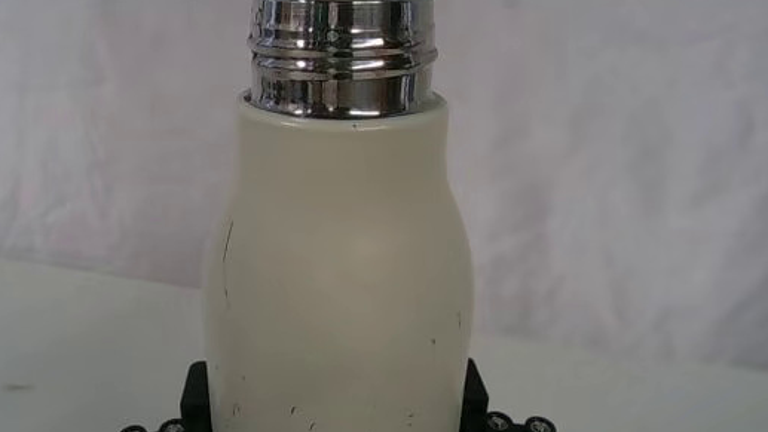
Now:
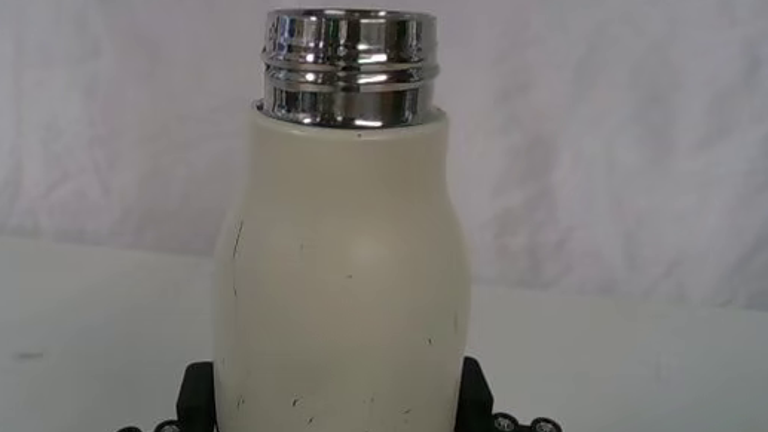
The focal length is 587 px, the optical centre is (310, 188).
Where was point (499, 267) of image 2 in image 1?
[491, 312]
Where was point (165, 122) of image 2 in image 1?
[165, 152]
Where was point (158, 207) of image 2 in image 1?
[153, 234]
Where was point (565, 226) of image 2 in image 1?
[558, 274]
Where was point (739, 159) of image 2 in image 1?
[733, 216]
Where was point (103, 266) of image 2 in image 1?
[95, 295]
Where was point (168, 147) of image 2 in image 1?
[166, 177]
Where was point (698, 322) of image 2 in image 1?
[687, 381]
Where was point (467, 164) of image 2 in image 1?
[462, 207]
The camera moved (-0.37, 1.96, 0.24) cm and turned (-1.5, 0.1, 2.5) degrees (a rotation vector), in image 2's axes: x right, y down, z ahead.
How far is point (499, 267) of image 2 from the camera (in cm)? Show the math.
In image 1: (491, 312)
Lens distortion: small
With the camera's turn undone = (491, 312) rotated by (1.5, -0.1, -2.5) degrees = (494, 288)
Disparity in y = 288 − 267 = 21 px
Pixels from centre = 288 − 188 = 100 px
Depth = (focal length × move down − pixels from centre × move ahead) ÷ disparity = (587 × 1.96 − 100 × 0.24) ÷ 21 = (1150.52 − 24) ÷ 21 = 1126.52 ÷ 21 = 53.6 cm
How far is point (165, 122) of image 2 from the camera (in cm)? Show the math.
In image 1: (165, 152)
Lens distortion: small
With the camera's turn undone = (165, 152) rotated by (1.5, -0.1, -2.5) degrees = (162, 143)
Disparity in y = 143 − 122 = 21 px
Pixels from centre = 143 − 188 = -45 px
Depth = (focal length × move down − pixels from centre × move ahead) ÷ disparity = (587 × 1.96 − (-45) × 0.24) ÷ 21 = (1150.52 − (-10.8)) ÷ 21 = 1161.32 ÷ 21 = 55.3 cm
